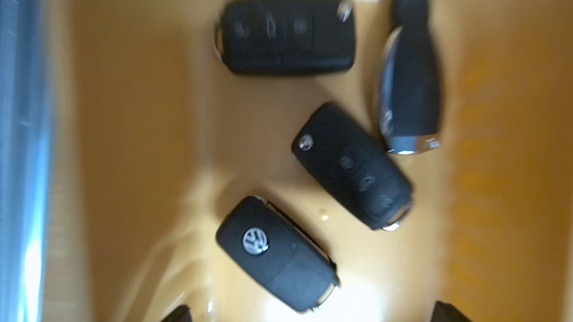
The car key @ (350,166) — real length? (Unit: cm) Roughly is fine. 7 cm.
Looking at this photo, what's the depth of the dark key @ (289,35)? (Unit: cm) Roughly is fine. 12 cm.
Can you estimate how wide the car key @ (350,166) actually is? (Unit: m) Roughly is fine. 0.03 m.
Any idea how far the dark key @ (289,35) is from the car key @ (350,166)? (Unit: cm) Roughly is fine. 7 cm.
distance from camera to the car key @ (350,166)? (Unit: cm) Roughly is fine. 13 cm.
